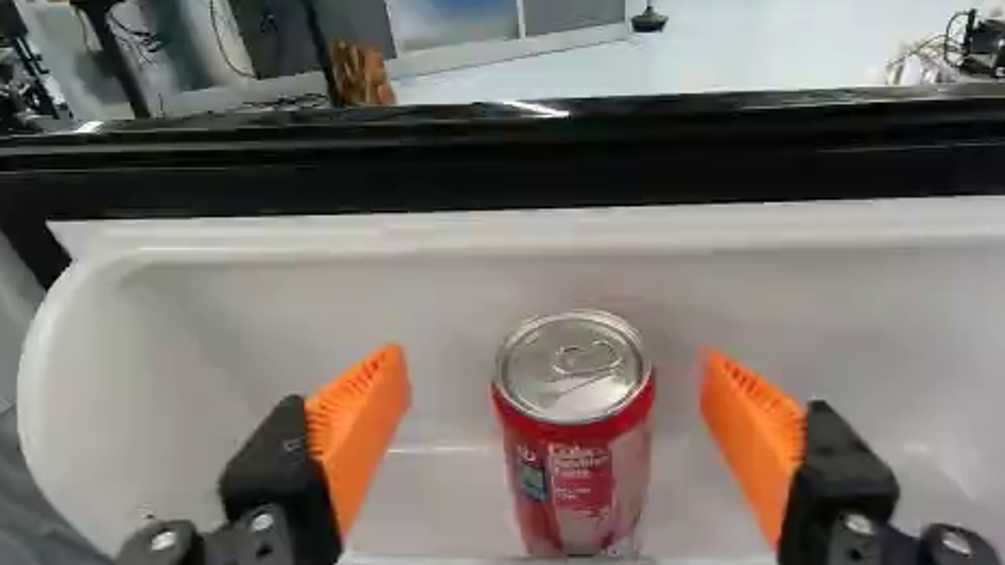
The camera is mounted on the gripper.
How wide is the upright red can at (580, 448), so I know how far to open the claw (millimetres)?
49 millimetres.
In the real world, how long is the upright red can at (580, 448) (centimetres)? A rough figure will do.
9 centimetres.
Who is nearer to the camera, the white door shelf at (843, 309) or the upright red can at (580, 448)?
The upright red can.
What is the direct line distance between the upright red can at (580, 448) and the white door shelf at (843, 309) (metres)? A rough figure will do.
0.12 metres.
